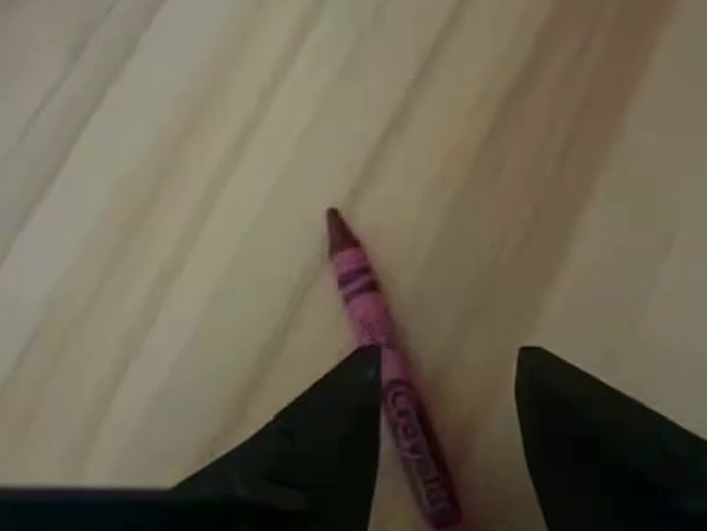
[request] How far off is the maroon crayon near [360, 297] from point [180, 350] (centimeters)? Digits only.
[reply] 4.7
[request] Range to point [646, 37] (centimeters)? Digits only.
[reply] 13.0
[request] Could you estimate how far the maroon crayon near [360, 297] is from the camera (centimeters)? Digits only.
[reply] 12.7
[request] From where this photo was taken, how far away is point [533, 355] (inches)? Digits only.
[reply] 3.9
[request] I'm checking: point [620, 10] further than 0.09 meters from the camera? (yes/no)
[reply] Yes.
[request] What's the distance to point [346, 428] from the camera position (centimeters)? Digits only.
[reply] 7.2
